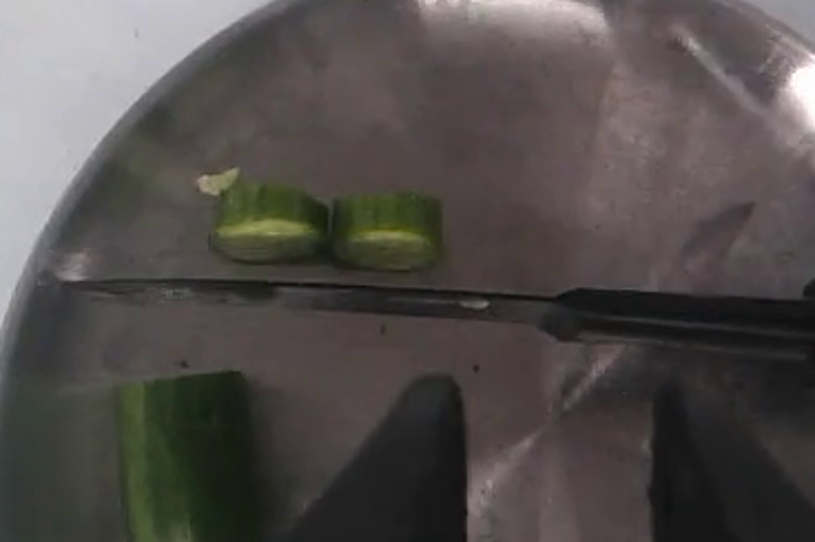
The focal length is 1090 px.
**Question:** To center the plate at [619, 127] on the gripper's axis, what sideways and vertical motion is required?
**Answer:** 1.8 cm right, then 2.7 cm down

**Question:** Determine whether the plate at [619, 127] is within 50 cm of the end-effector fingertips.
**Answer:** Yes

